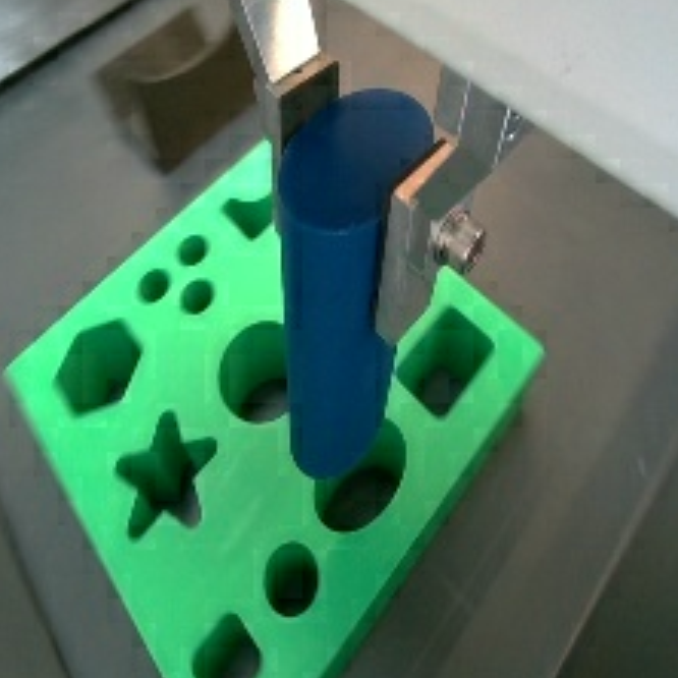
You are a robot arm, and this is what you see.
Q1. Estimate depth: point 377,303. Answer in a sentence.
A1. Along the camera's viewing axis, point 377,303 is 12.9 centimetres out.

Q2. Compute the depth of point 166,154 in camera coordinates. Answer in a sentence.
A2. Point 166,154 appears at a camera distance of 42.3 centimetres.

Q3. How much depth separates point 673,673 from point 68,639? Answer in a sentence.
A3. Compared with point 673,673, point 68,639 is farther from the lens by 7.0 centimetres.

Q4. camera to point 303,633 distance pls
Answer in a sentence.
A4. Relative to the camera, point 303,633 sits at a depth of 21.3 centimetres.

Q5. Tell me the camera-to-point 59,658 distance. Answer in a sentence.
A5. From the lens, point 59,658 is about 25.2 centimetres away.

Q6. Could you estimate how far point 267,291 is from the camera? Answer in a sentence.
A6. Along the camera's viewing axis, point 267,291 is 30.1 centimetres out.

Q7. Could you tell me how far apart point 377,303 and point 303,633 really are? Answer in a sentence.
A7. The distance from point 377,303 to point 303,633 is 13.9 centimetres.

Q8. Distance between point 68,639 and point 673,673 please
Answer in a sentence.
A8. The distance separating point 68,639 and point 673,673 is roughly 29.5 centimetres.

